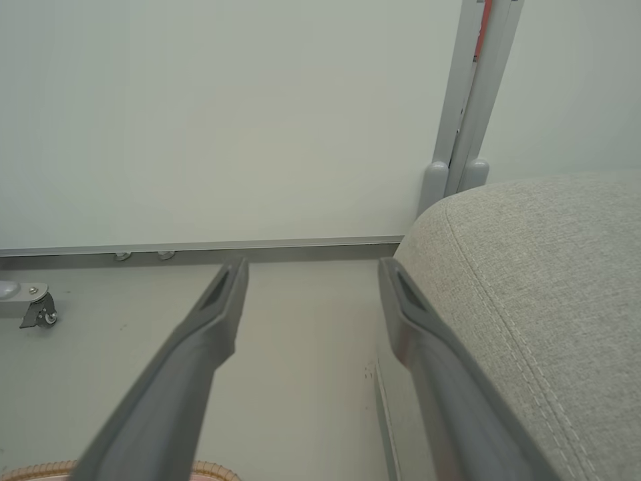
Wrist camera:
[request] Is the wall located at column 207, row 120 nearer the camera than the spot at column 308, row 435 is? Return a boolean.
[reply] false
[request] Range to the spot at column 283, row 209?
[reply] around 65.5 cm
[request] i need the depth for the spot at column 97, row 330
[reply] around 60.6 cm
[request] What's the straight distance from the wall located at column 207, row 120 over to the spot at column 283, row 209?
[reply] around 20.2 cm
[request] In this picture, how far from the camera is the spot at column 83, row 101?
[reply] around 53.4 cm
[request] Estimate the camera's range to the spot at column 312, row 133.
[reply] around 57.6 cm
[request] how about the spot at column 296, row 186, is it farther than 50 cm from the camera
Return a boolean.
[reply] true
